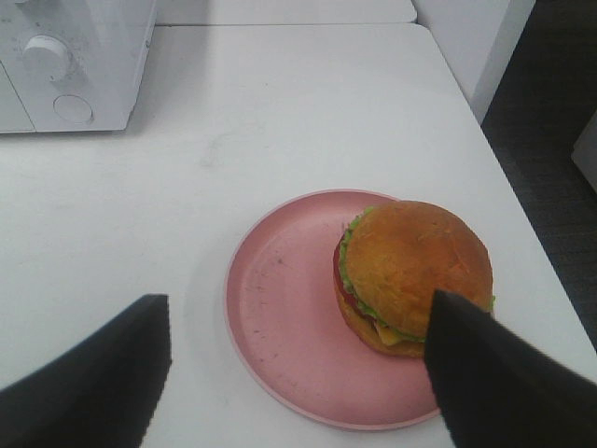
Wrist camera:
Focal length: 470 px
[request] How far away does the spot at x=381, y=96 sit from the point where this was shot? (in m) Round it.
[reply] Somewhere near 0.59 meters.
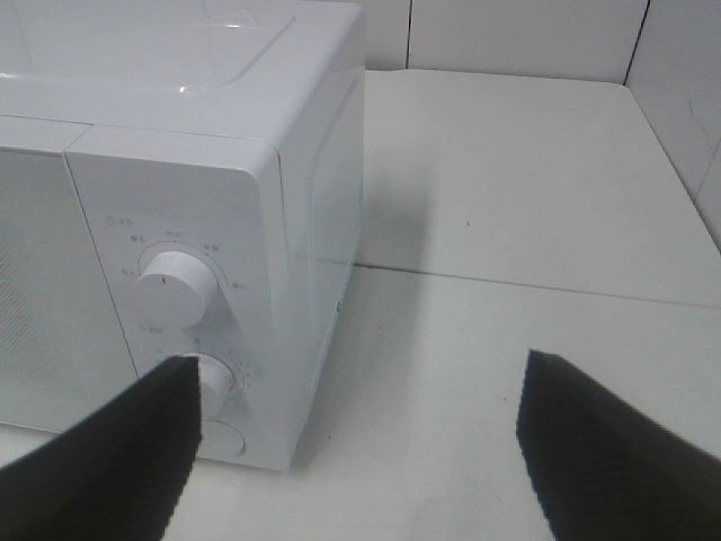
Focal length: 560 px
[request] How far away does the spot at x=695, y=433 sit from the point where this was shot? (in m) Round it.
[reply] Somewhere near 0.45 meters.
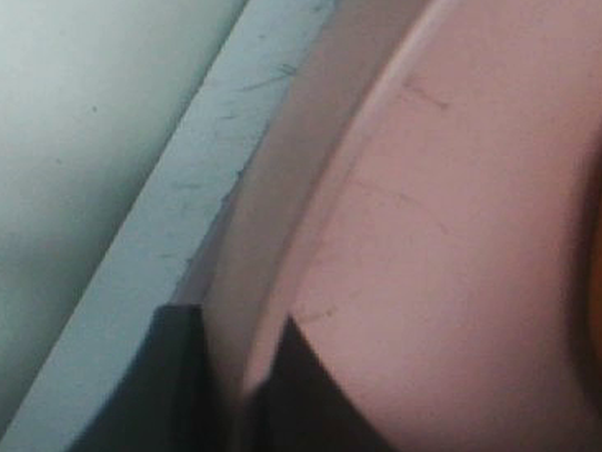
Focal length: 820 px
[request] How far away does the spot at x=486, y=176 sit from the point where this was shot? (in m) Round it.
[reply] Somewhere near 0.13 meters.
